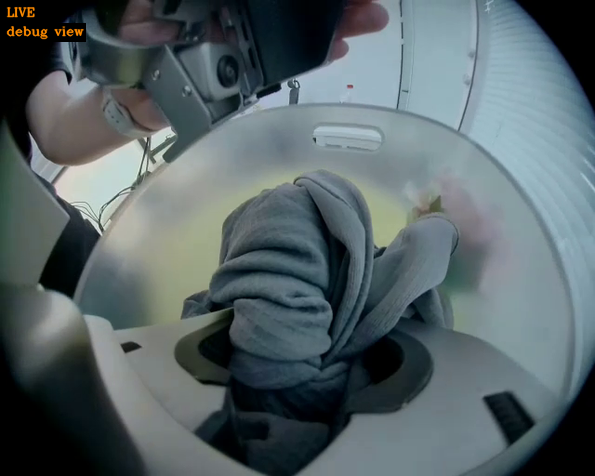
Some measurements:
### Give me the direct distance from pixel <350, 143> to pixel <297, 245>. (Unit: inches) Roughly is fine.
about 31 inches

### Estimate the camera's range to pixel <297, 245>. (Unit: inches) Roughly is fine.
about 3 inches

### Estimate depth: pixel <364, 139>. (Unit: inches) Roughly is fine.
about 23 inches

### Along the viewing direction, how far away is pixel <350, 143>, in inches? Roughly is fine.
about 25 inches

